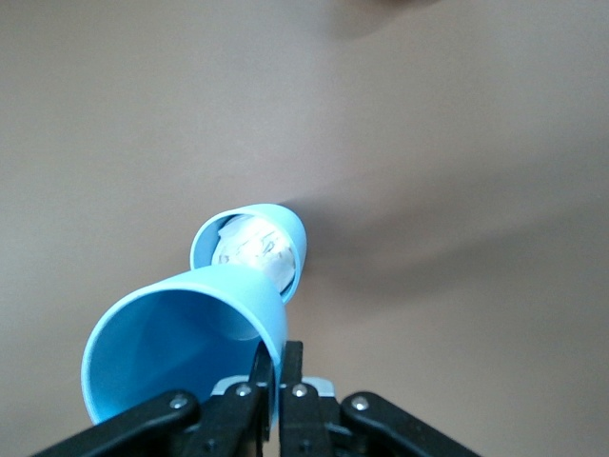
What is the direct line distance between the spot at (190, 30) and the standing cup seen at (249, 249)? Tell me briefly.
It's about 215 mm.

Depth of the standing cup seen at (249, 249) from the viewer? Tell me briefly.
About 267 mm from the camera.

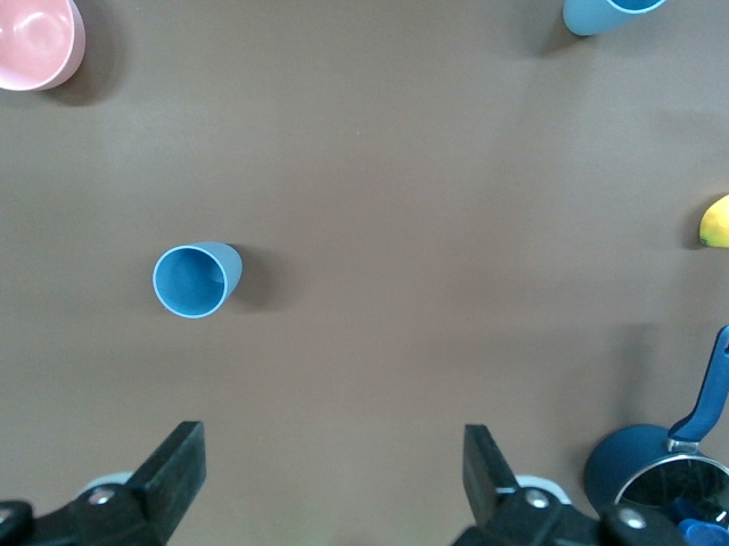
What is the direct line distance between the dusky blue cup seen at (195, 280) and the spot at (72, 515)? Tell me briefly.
It's about 457 mm.

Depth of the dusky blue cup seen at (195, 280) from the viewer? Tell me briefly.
About 531 mm from the camera.

